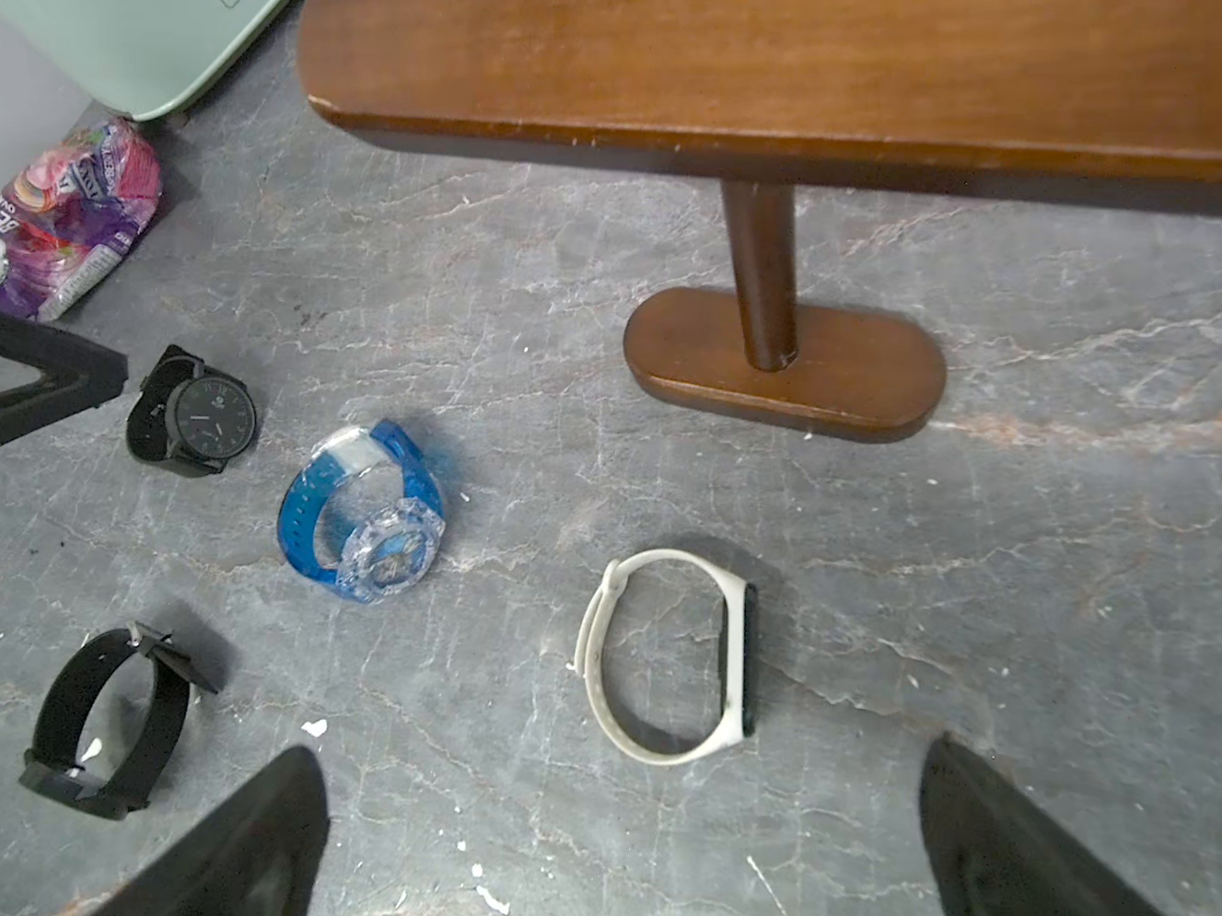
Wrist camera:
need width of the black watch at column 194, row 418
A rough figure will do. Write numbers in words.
Six centimetres.
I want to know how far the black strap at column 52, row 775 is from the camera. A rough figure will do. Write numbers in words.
Twenty-four centimetres.
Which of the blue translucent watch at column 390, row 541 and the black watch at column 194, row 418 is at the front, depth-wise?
The blue translucent watch.
